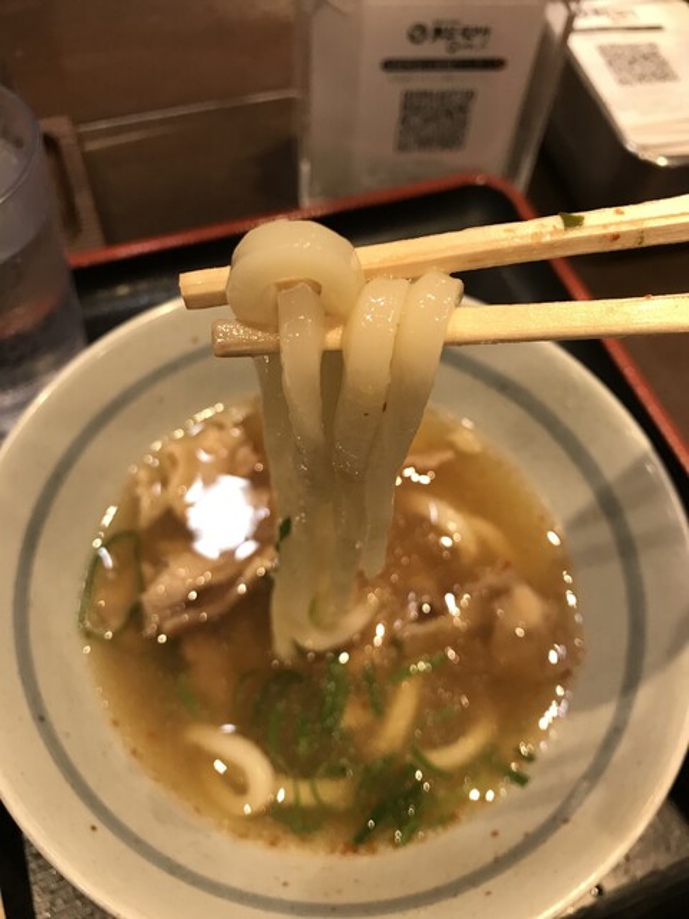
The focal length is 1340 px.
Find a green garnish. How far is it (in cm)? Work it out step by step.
Location: (112, 586)
Endpoints: (98, 636), (127, 530)
Size in the image = sqrt((127 - 98)^2 + (636 - 530)^2) = 110 px
Real size: about 2.8 cm
Depth = focal length * real size / size in the image = 1340 * 2.8 / 110 = 34.1 cm
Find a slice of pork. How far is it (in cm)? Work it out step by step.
Location: (200, 589)
Endpoints: (144, 615), (274, 554)
Size in the image = sqrt((274 - 144)^2 + (615 - 554)^2) = 144 px
Real size: about 3.8 cm
Depth = focal length * real size / size in the image = 1340 * 3.8 / 144 = 35.4 cm
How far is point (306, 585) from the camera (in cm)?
32.6
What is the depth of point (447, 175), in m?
0.41
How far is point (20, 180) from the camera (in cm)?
33.0
